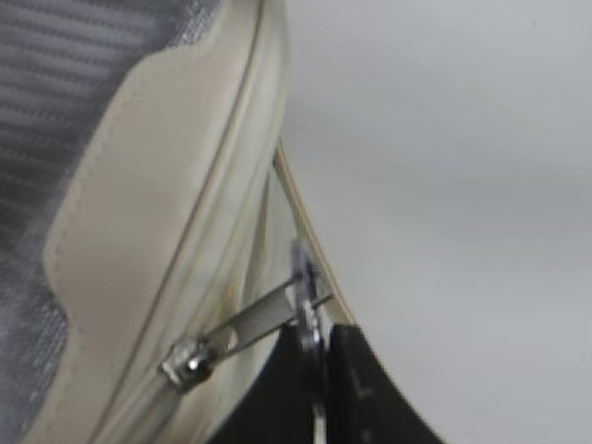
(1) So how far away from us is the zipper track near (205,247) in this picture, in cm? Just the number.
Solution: 14.4
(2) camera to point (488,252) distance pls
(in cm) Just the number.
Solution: 28.2
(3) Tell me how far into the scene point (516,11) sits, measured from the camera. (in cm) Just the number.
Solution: 32.7
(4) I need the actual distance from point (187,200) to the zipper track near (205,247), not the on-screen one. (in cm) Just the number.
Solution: 1.2
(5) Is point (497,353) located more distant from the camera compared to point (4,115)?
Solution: yes
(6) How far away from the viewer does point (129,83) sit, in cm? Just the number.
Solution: 15.4
